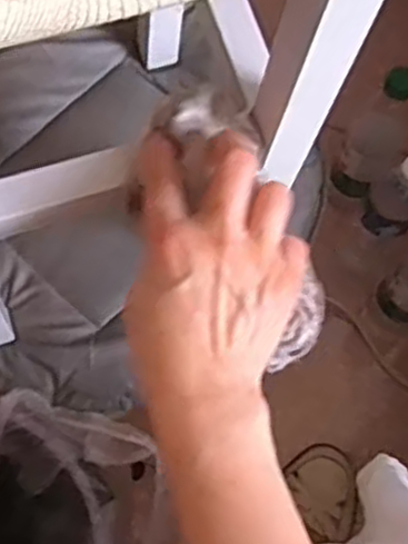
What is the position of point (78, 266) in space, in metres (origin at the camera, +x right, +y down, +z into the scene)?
(-0.105, -0.004, 0.660)

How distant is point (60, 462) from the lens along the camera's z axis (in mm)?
623

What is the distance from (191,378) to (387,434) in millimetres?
660

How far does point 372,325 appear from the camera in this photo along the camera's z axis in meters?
1.019

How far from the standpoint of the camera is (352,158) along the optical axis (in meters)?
0.971

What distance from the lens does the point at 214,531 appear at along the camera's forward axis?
34.4 centimetres

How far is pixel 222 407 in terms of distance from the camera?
374 mm

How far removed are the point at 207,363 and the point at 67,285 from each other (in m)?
0.304

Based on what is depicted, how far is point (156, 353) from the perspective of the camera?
1.260 feet

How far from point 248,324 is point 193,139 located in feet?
0.380

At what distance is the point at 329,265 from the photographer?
104.2 cm

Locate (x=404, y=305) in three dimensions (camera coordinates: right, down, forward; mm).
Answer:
(223, 38, 895)

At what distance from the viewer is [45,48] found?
72.1 cm

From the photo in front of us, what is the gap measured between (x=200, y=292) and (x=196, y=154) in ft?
0.307

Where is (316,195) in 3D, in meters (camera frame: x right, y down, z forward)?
(0.100, -0.068, 0.721)

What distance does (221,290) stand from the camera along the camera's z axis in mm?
397

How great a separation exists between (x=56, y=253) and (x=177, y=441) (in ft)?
1.110
